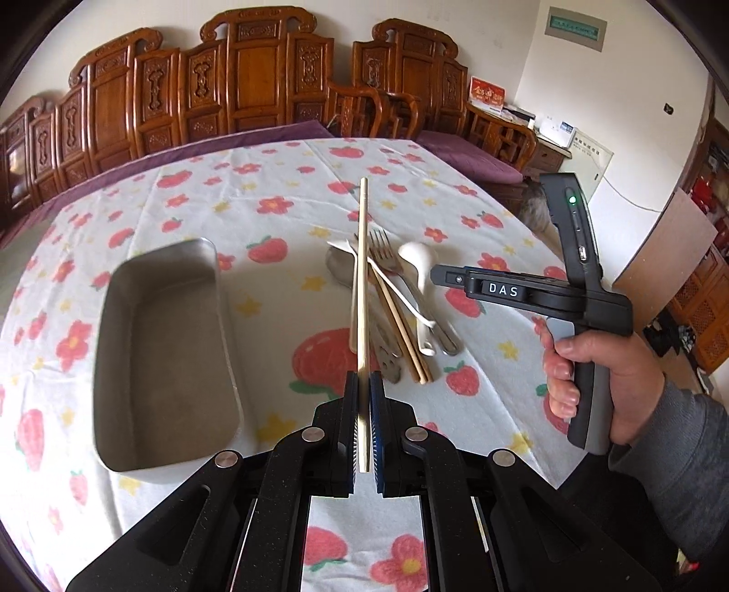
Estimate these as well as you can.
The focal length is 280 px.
1. please estimate depth for the point at (274, 273)
Options: 29.5 cm | 19.8 cm
29.5 cm
2. Give the depth of the point at (336, 69) relative to the camera.
Options: 743.7 cm | 189.2 cm | 95.4 cm | 375.1 cm
95.4 cm
3. With the point at (488, 280) as zero, what's the depth of the empty metal tray at (168, 345)?
Options: 3.3 cm | 6.0 cm | 1.8 cm | 1.0 cm
3.3 cm
4. Guess how far the point at (244, 424) is from the lens.
Options: 9.1 cm | 5.6 cm | 14.8 cm
14.8 cm
5. Which sits further from the lens, the point at (301, 192) or the point at (533, 227)?
Options: the point at (533, 227) | the point at (301, 192)
the point at (533, 227)
6. What is the depth value of the point at (261, 356)?
Options: 10.9 cm | 5.2 cm | 23.1 cm | 2.4 cm
23.1 cm
7. Estimate the distance that separates the point at (244, 424) and the empty metal tray at (168, 345).
Options: 13.8 cm | 7.3 cm
13.8 cm
8. What is the true 3D distance from the point at (261, 356) to the point at (274, 273)?
Options: 10.3 cm | 22.4 cm
10.3 cm
